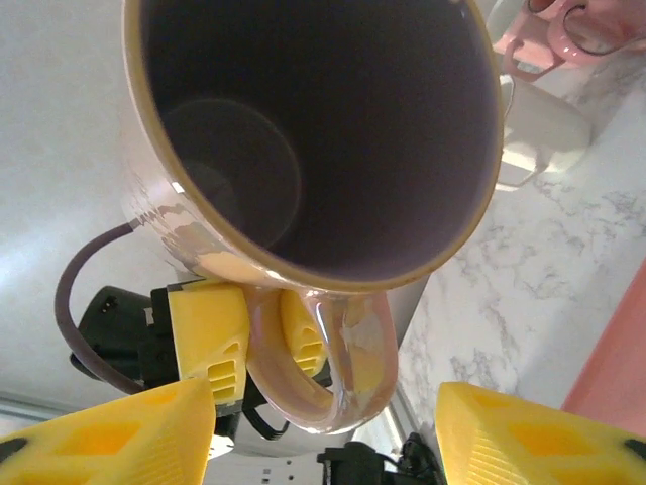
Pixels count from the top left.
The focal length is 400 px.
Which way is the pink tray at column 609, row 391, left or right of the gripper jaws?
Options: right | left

right

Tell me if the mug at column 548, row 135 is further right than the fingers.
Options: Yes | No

Yes

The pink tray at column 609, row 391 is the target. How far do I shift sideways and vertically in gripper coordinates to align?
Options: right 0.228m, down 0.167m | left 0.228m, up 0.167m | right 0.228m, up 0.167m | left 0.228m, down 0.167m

right 0.228m, down 0.167m

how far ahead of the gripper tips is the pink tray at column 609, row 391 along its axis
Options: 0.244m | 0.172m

0.172m

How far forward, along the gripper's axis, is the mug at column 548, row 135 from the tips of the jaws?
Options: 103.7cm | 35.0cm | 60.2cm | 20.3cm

35.0cm

